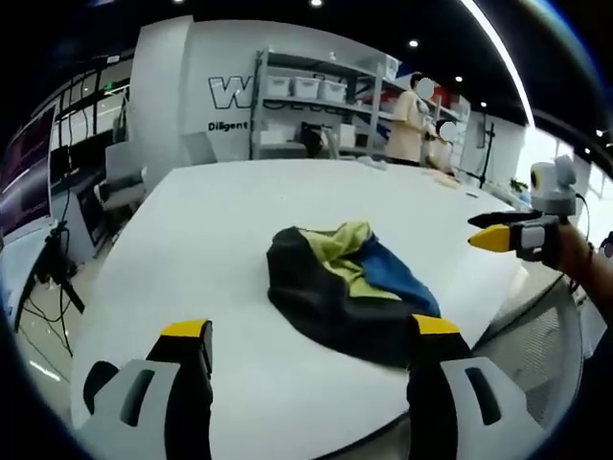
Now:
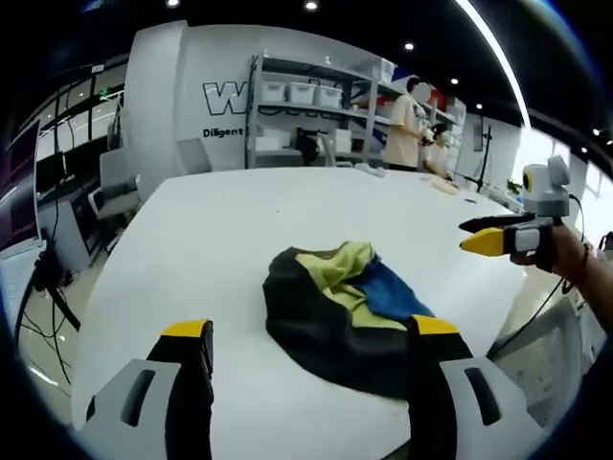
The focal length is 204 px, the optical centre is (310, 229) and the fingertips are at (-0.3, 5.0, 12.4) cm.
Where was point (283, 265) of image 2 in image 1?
[286, 237]
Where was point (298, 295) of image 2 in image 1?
[299, 265]
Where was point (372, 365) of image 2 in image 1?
[368, 331]
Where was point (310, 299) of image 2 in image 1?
[311, 270]
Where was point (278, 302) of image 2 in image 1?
[280, 270]
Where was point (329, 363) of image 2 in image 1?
[326, 329]
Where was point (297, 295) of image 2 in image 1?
[298, 264]
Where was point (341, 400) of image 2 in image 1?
[338, 366]
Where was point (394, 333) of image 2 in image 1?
[389, 303]
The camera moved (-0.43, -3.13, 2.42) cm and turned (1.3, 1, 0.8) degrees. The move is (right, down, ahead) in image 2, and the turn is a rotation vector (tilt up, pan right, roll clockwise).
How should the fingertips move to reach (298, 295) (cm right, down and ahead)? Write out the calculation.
In image 1: (299, 265)
Lens distortion: too large to triangulate
Estimated depth ≈ 25.7 cm
Right of the camera ≈ -1.6 cm
Down from the camera ≈ 8.7 cm
From the fingertips = (right, down, depth) − fingertips = (-1.6, 8.7, 25.7) − (-0.3, 5.0, 12.4) = (-1.3, 3.7, 13.3) cm
Is that point where the fingertips would close? no
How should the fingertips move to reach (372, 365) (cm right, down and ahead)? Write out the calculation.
In image 1: (368, 331)
Lens distortion: too large to triangulate
Estimated depth ≈ 19.1 cm
Right of the camera ≈ 7.2 cm
Down from the camera ≈ 15.9 cm
From the fingertips = (right, down, depth) − fingertips = (7.2, 15.9, 19.1) − (-0.3, 5.0, 12.4) = (7.5, 10.9, 6.7) cm
Is that point where the fingertips would close? no
